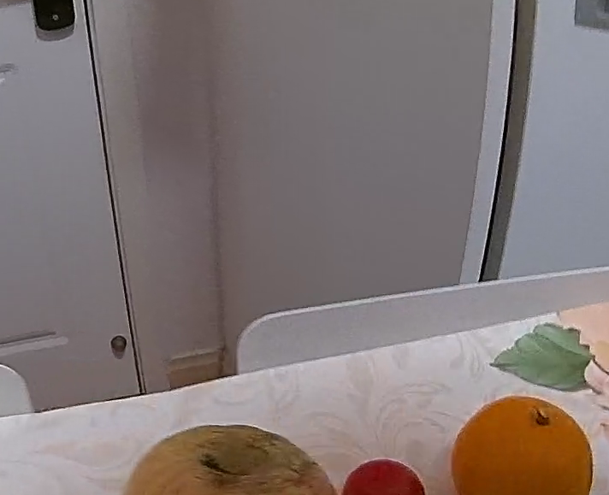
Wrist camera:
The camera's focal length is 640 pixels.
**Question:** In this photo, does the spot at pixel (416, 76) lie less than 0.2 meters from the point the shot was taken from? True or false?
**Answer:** false

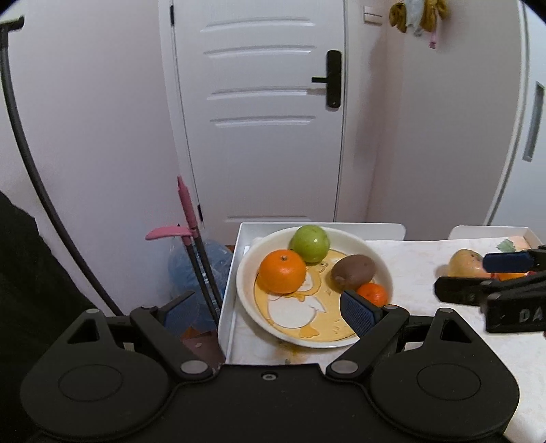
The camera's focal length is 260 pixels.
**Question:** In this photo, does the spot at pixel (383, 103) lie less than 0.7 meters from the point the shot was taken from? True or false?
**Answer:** false

